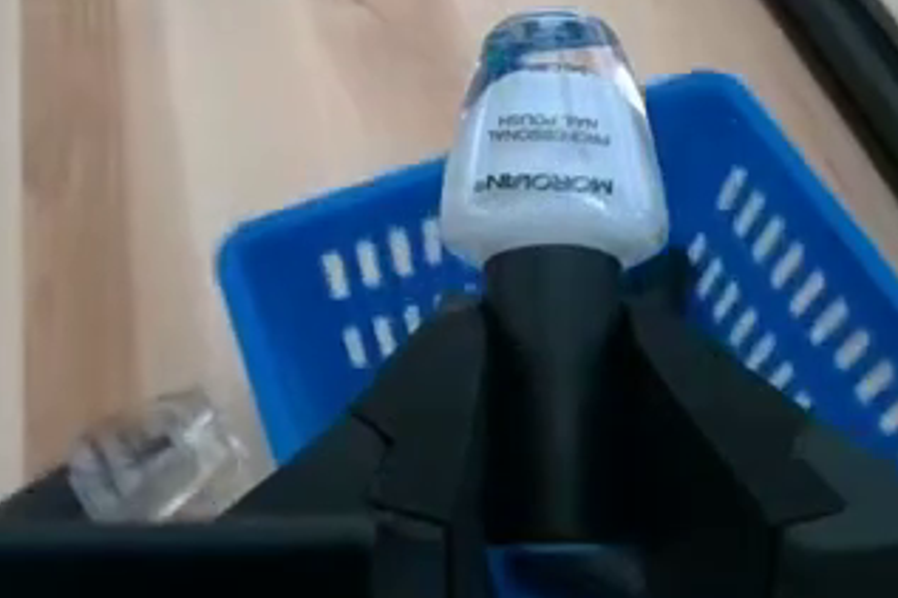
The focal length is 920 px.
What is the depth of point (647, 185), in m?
0.106
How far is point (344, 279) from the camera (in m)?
0.188
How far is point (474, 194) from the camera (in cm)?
10.6
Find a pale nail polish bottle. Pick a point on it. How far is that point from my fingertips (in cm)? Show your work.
Where the fingertips would meet: pixel (556, 338), depth ≈ 10.9 cm
Pale nail polish bottle: pixel (548, 171), depth ≈ 10.4 cm
Forward = object depth − fingertip depth = 10.4 − 10.9 = -0.5 cm
Right of the fingertips ≈ -0.1 cm
Down from the fingertips ≈ -2.0 cm
Straight-line distance = √(forward² + right² + down²) = √((-0.5)² + (-0.1)² + (-2.0)²) = 2.1 cm
